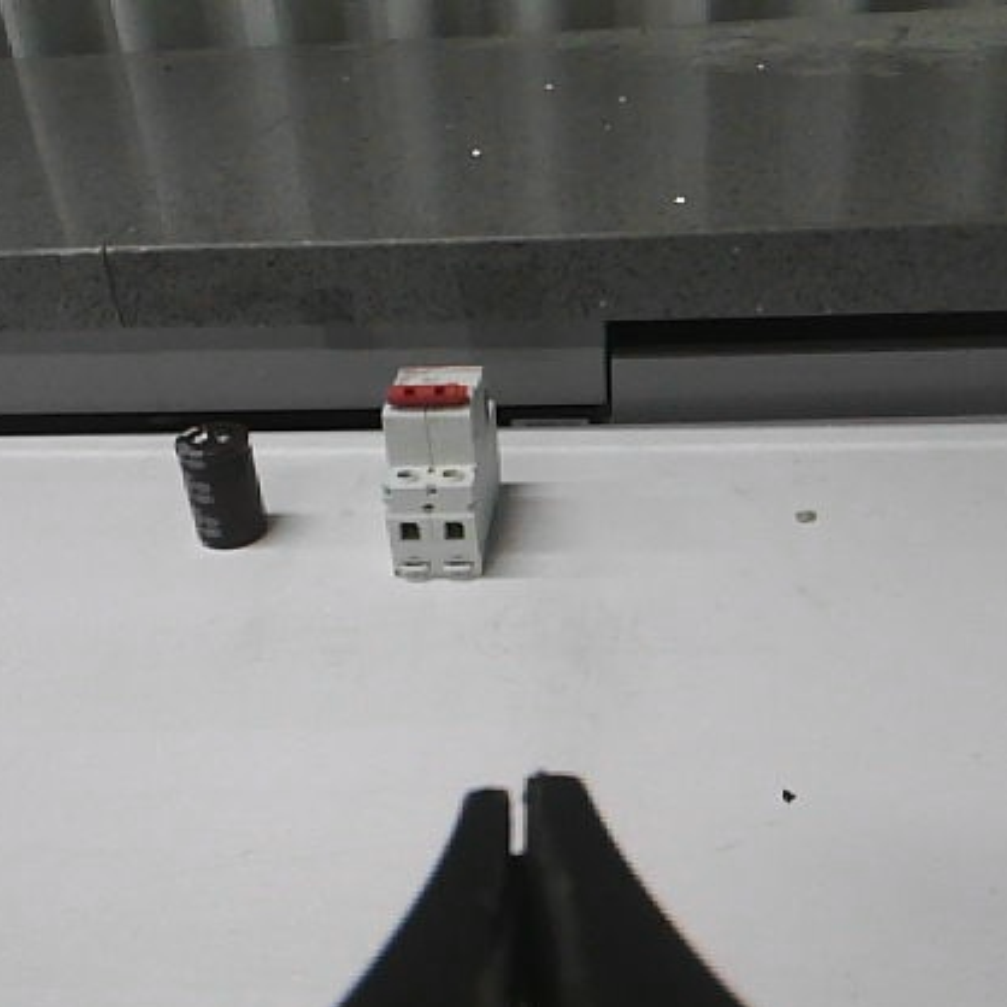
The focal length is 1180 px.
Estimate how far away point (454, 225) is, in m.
0.54
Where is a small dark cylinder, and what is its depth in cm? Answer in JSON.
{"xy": [215, 456], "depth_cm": 47.9}
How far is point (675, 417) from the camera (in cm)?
57.8
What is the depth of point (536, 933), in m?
0.09
